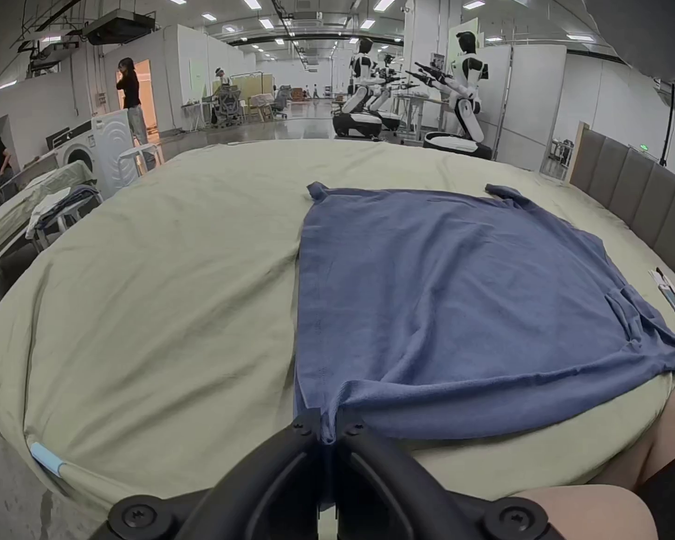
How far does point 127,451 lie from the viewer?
4.54 inches

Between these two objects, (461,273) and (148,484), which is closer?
(148,484)

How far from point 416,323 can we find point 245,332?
0.486 feet

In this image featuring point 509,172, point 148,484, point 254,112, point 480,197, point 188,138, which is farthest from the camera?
point 254,112

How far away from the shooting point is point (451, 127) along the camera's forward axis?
4171mm

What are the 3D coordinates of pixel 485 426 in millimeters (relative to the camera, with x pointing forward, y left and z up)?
(131, -97, -98)

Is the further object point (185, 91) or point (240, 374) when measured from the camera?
point (185, 91)

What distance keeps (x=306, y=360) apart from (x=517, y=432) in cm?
16.7

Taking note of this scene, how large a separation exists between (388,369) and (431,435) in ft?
0.206

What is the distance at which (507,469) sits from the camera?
4.74 inches

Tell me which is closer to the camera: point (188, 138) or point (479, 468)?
point (479, 468)

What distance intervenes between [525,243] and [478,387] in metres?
0.339

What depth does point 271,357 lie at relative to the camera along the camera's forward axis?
19.5 centimetres

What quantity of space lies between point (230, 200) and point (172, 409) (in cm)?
39.0

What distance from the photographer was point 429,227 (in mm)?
365

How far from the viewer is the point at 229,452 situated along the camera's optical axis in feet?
0.433

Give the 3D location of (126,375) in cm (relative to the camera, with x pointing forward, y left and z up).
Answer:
(16.3, 17.9, -8.5)

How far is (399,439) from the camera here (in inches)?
5.25

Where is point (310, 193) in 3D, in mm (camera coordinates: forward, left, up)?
(447, 46, 133)

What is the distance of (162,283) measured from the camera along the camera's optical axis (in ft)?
0.858

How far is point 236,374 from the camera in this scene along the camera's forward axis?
0.179m

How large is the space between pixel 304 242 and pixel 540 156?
3.218 m

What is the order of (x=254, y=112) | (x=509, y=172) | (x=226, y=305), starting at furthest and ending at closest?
1. (x=254, y=112)
2. (x=509, y=172)
3. (x=226, y=305)
